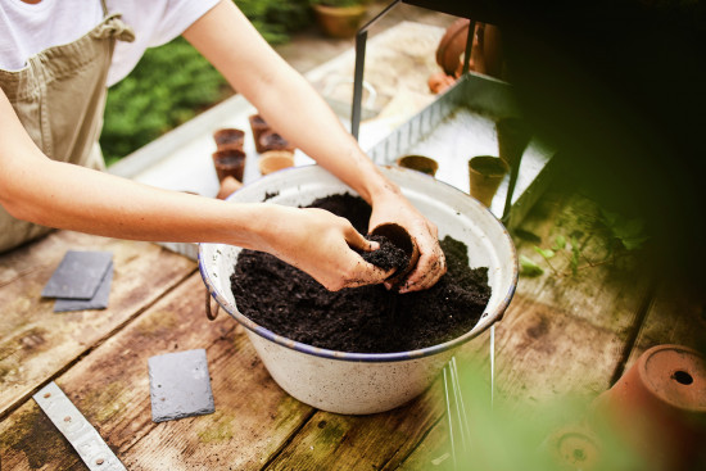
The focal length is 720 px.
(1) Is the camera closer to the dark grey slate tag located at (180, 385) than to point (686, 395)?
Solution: No.
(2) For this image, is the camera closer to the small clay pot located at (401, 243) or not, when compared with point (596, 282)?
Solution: Yes.
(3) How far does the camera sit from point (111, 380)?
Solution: 87.4 centimetres.
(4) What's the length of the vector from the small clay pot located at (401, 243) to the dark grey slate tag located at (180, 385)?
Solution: 31.8 centimetres.
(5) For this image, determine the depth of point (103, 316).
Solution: 95.3 centimetres.
